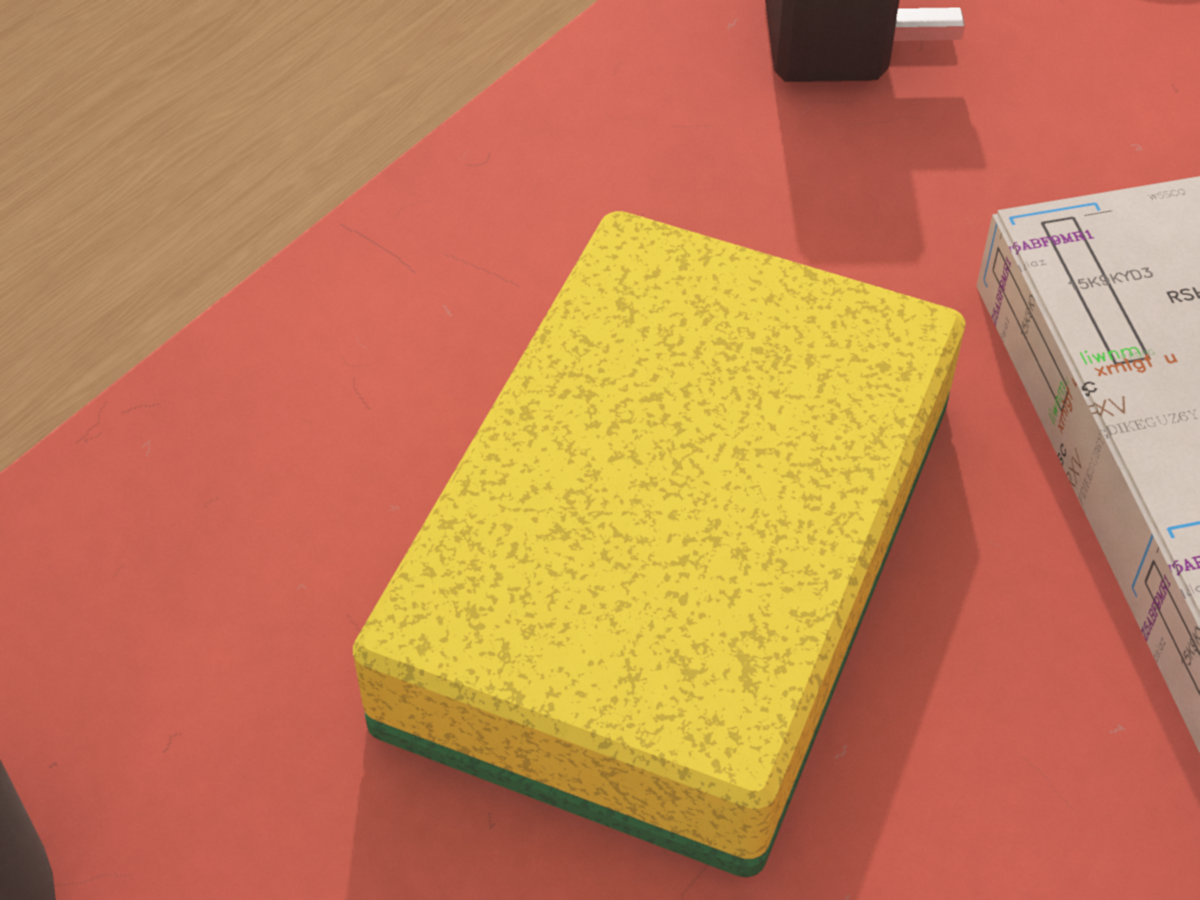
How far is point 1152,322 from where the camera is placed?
1.215ft

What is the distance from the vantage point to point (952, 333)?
1.188 feet

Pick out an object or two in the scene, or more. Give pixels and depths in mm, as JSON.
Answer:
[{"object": "sponge", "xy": [664, 540], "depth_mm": 332}]

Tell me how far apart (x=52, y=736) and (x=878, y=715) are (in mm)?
146

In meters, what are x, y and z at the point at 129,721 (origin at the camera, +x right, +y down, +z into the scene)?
(-0.084, 0.048, 0.341)

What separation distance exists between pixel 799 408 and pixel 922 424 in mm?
23

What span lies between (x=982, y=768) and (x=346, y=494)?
5.13 inches

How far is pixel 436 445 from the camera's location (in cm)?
38.0

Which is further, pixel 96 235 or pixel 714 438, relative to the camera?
pixel 96 235

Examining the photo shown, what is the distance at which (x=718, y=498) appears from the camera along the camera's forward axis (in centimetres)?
33.7

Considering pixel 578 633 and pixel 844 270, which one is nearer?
pixel 578 633

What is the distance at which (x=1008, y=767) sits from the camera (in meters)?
0.336

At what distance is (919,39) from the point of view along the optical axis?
0.439 meters

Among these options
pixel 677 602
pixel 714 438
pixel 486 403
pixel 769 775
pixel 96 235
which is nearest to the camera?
pixel 769 775

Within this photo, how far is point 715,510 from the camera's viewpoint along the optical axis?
1.102 ft

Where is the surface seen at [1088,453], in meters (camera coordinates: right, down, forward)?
(0.092, 0.001, 0.363)

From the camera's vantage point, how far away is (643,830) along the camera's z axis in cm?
32.3

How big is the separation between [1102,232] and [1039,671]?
0.094 meters
